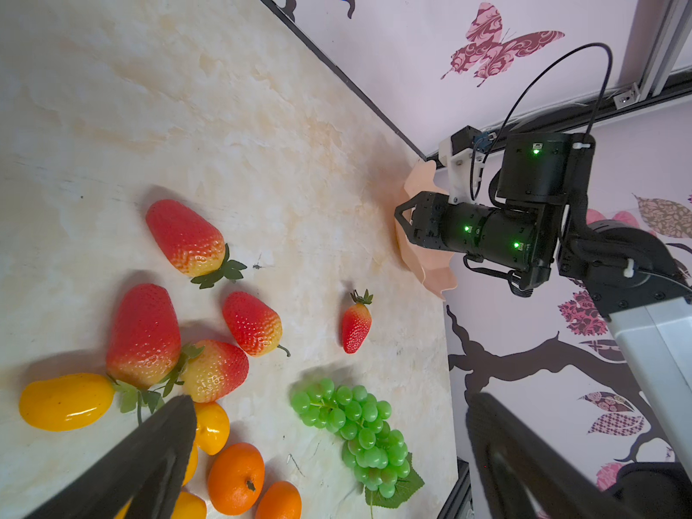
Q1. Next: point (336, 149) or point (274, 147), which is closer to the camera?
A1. point (274, 147)

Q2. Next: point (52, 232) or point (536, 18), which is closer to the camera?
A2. point (52, 232)

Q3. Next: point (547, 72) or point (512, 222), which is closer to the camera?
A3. point (512, 222)

